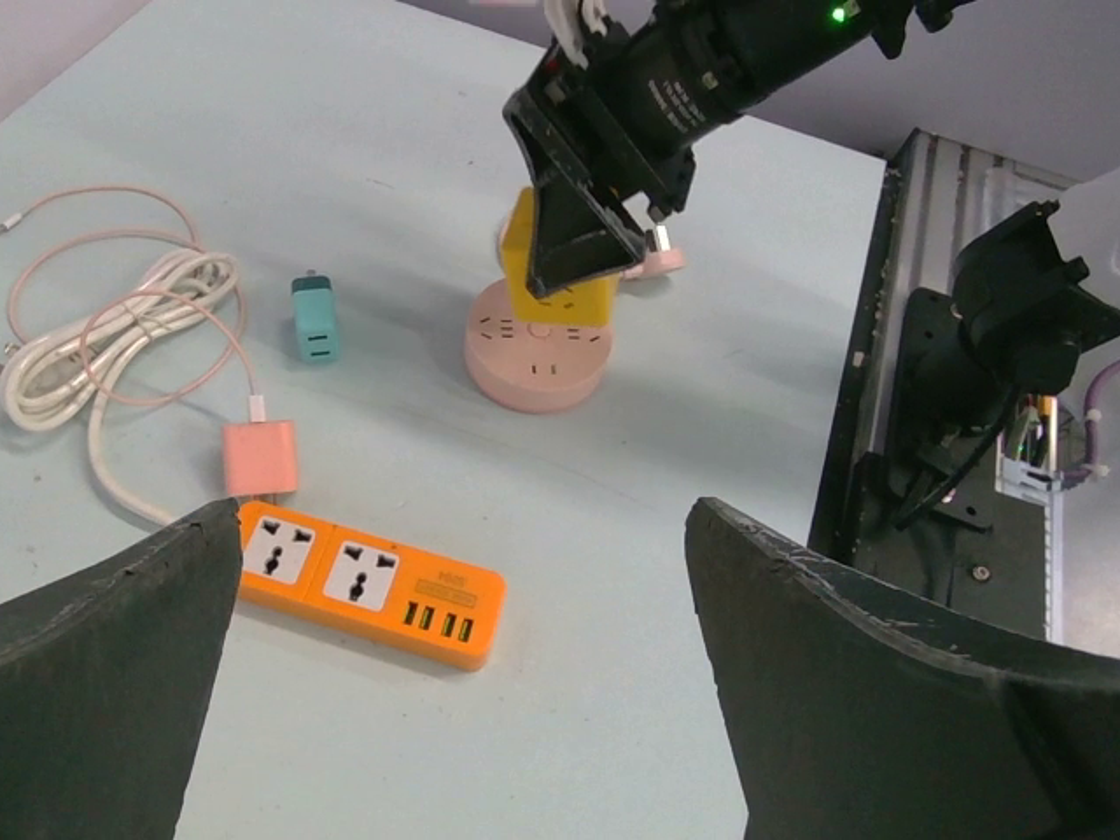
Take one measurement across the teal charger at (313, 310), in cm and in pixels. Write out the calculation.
Physical span ~ 5.8 cm
Endpoints: (310, 275), (319, 362)
Span in the image = sqrt((319 - 310)**2 + (362 - 275)**2) = 87 px
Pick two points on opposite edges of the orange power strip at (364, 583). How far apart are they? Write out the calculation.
Physical span ~ 5.3 cm
Endpoints: (349, 632), (378, 538)
Span in the image = sqrt((378 - 349)**2 + (632 - 538)**2) = 98 px
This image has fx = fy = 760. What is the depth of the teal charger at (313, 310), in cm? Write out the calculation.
Depth = focal length * physical span / span in the image = 760 * 5.8 / 87 = 50.7 cm
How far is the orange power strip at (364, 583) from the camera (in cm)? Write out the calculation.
Depth = focal length * physical span / span in the image = 760 * 5.3 / 98 = 41.1 cm
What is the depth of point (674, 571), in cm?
46.2
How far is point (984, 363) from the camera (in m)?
0.46
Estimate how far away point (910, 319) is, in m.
0.57
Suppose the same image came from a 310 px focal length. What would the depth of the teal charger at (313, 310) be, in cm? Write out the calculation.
Depth = focal length * physical span / span in the image = 310 * 5.8 / 87 = 20.7 cm
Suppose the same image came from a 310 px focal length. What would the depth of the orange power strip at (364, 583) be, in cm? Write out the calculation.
Depth = focal length * physical span / span in the image = 310 * 5.3 / 98 = 16.8 cm
